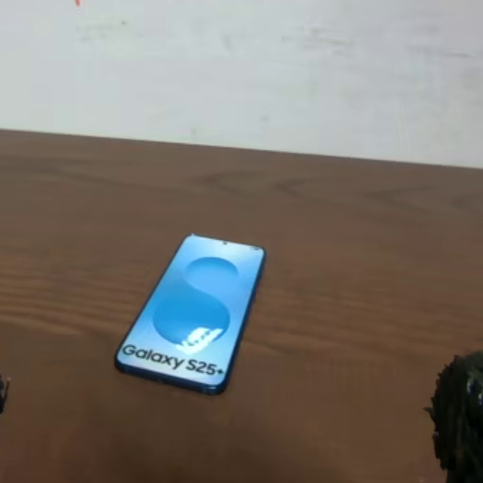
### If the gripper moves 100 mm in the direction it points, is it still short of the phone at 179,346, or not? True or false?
True.

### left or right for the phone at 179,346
That's left.

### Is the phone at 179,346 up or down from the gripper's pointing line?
You'd move down.

